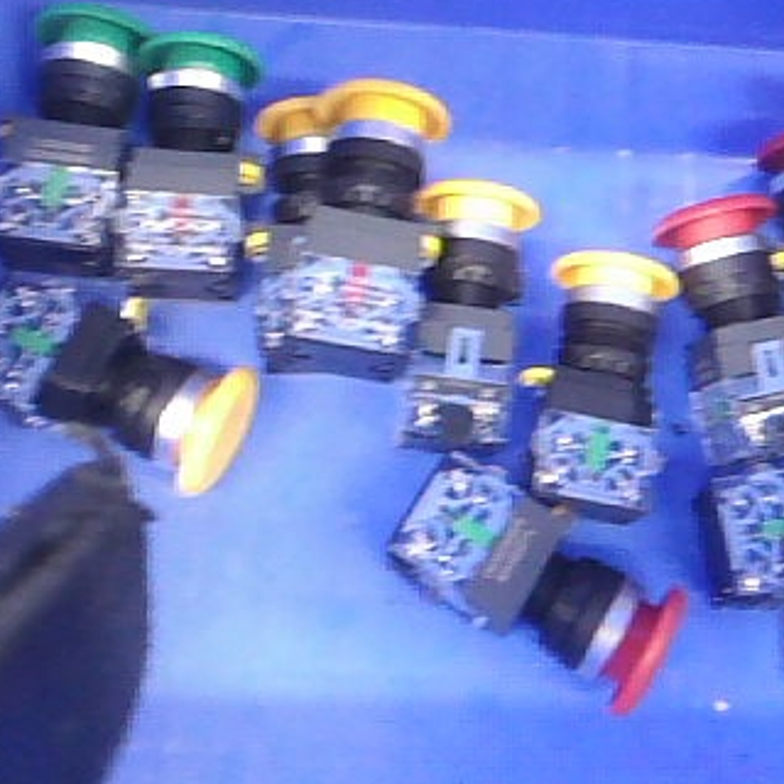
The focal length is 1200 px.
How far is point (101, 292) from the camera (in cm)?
34.4
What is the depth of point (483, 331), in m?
0.338
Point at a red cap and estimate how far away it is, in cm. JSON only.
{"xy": [728, 216], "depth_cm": 35.8}
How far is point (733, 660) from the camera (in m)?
0.343
